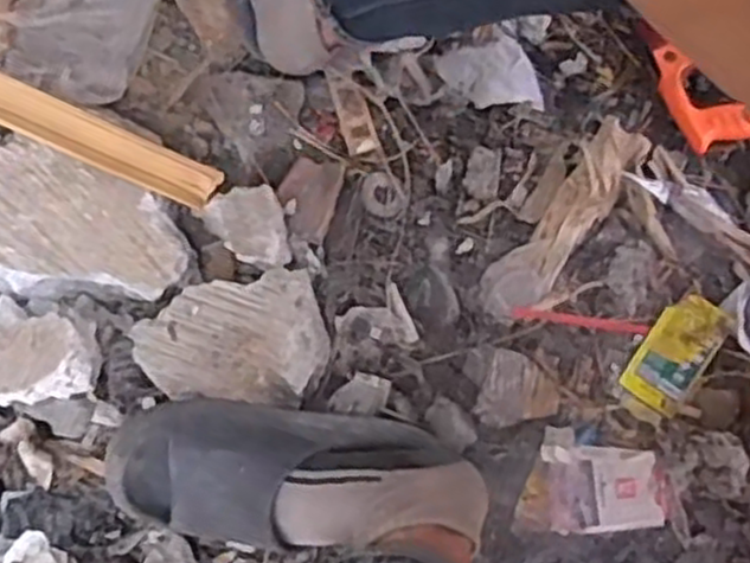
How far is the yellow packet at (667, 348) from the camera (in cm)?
81.0
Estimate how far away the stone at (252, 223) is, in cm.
82.4
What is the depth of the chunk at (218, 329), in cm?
79.5
